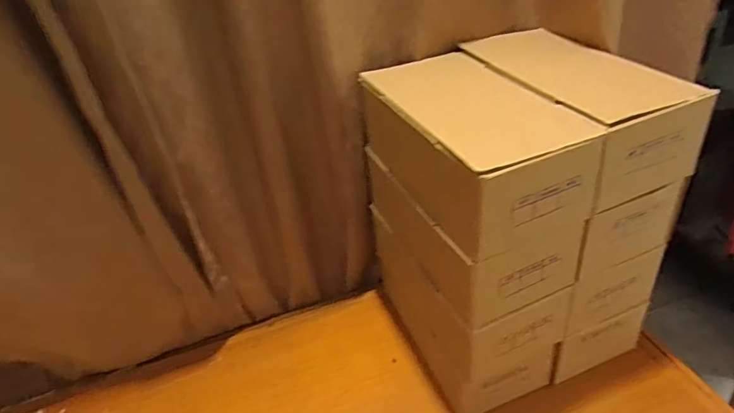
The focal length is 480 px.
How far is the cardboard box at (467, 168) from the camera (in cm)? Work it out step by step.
Edge pixels: (360, 81), (592, 203)
Real span: about 29.9 cm
Span in the image = sqrt((592 - 360)^2 + (203 - 81)^2) = 262 px
Distance = focal length * real span / span in the image = 480 * 29.9 / 262 = 54.8 cm
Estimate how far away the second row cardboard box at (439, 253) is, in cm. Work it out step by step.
Edge pixels: (372, 205), (577, 264)
Real span: about 26.8 cm
Span in the image = sqrt((577 - 372)^2 + (264 - 205)^2) = 213 px
Distance = focal length * real span / span in the image = 480 * 26.8 / 213 = 60.4 cm
